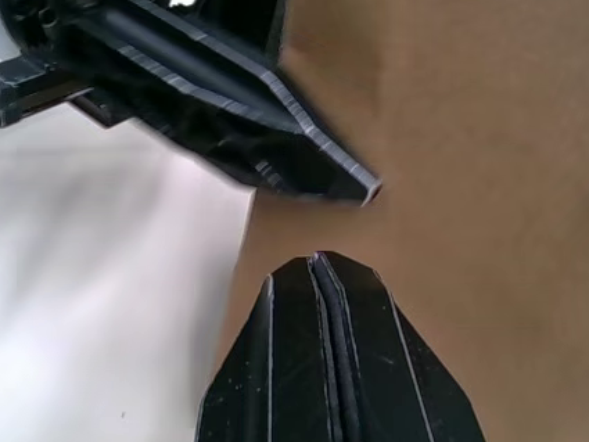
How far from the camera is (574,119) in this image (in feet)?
0.267

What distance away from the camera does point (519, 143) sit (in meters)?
0.088

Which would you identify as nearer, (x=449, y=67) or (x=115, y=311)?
(x=449, y=67)

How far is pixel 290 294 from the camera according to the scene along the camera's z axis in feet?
0.251

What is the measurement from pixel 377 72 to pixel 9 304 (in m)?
0.160

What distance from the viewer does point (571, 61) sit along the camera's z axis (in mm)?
79

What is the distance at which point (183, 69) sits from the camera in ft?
0.366

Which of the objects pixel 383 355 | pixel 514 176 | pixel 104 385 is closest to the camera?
pixel 383 355

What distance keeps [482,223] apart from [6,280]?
17.4 cm

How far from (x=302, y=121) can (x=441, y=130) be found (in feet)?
0.087

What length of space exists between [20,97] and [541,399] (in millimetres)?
124

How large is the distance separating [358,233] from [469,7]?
0.045 meters

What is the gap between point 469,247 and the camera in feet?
0.323

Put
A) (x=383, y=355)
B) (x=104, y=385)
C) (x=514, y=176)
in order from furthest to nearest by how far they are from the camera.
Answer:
(x=104, y=385)
(x=514, y=176)
(x=383, y=355)

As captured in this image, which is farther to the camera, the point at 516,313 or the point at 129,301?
the point at 129,301

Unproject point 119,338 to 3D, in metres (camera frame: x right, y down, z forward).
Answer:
(-0.063, 0.043, 0.194)

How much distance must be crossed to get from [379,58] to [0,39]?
103mm

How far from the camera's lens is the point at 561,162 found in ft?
0.277

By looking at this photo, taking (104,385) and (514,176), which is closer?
(514,176)

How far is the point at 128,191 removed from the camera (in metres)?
0.231

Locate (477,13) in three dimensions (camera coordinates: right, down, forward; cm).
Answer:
(2.7, -3.1, 8.3)

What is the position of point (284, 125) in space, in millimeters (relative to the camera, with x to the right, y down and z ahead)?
(-2, -19, 107)

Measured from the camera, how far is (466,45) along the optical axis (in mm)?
86
